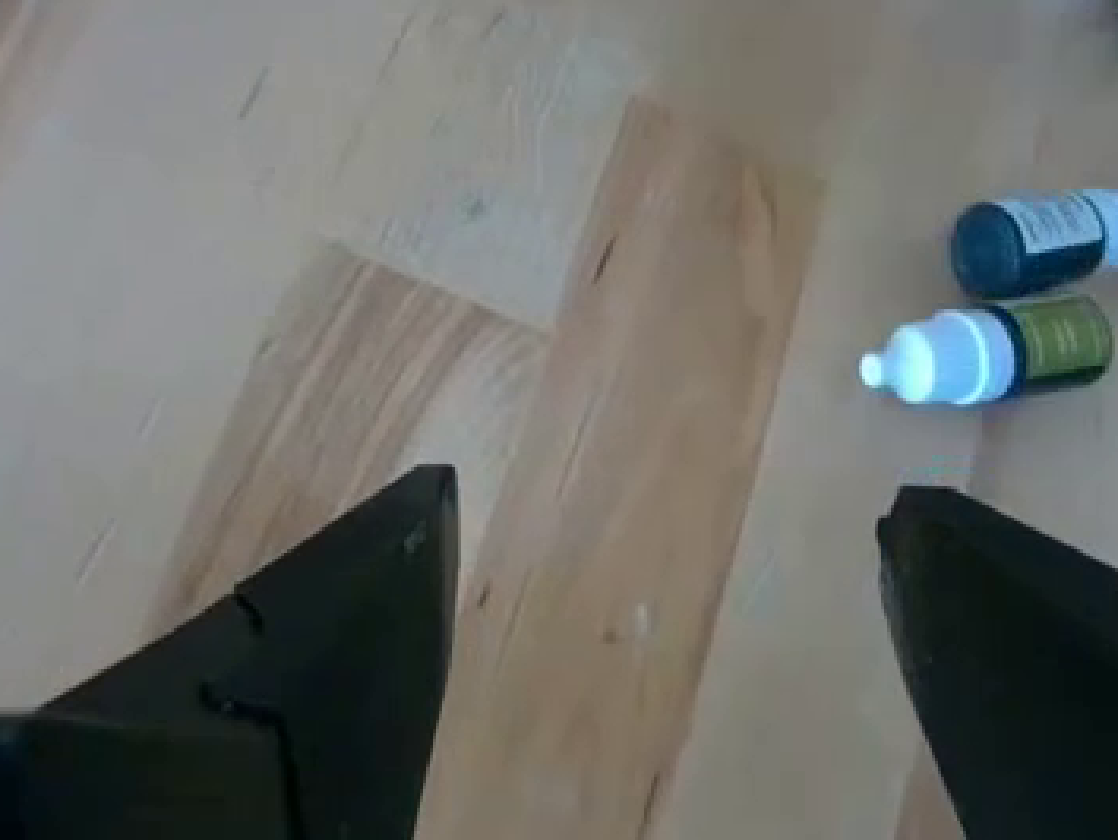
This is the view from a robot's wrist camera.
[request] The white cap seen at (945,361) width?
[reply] about 0.015 m
